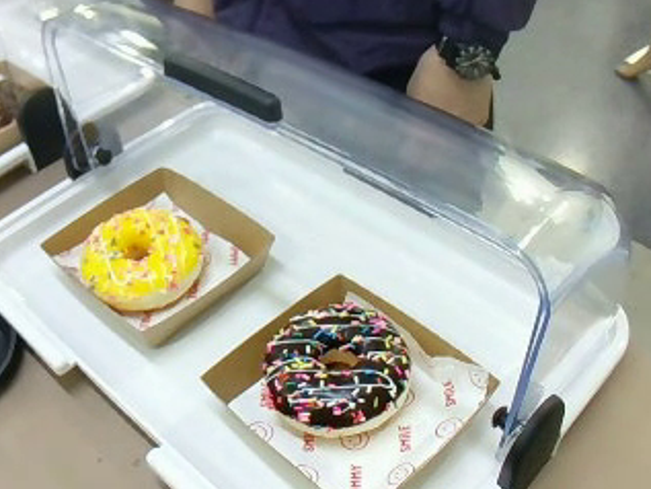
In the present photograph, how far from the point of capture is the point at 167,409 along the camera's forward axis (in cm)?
47.9

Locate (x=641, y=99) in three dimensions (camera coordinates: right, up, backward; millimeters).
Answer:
(1107, 507, -2403)

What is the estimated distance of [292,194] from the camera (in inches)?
25.21

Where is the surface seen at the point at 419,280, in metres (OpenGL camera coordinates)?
(0.072, -0.027, -0.562)

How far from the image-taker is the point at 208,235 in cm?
59.3

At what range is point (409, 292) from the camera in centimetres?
55.3

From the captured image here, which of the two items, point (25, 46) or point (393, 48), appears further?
point (393, 48)

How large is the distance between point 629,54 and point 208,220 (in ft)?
8.261

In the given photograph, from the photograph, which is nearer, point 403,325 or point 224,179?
point 403,325

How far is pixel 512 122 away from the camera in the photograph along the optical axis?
2.308 metres

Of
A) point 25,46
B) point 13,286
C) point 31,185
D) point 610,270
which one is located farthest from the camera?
point 31,185

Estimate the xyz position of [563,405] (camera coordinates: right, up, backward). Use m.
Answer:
(0.138, -0.090, -0.405)

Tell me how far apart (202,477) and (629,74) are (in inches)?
98.94

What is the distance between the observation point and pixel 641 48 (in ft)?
8.806

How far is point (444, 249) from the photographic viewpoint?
1.912 feet

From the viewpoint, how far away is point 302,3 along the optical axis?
78.9 centimetres

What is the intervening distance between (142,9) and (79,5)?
63 mm

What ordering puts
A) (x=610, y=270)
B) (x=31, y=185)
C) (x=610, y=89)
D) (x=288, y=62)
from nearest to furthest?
(x=610, y=270)
(x=288, y=62)
(x=31, y=185)
(x=610, y=89)

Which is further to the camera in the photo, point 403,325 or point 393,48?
point 393,48

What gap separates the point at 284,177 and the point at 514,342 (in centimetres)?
25.8

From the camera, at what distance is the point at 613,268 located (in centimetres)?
38.2

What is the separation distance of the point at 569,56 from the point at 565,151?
636mm

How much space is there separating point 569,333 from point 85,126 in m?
0.430
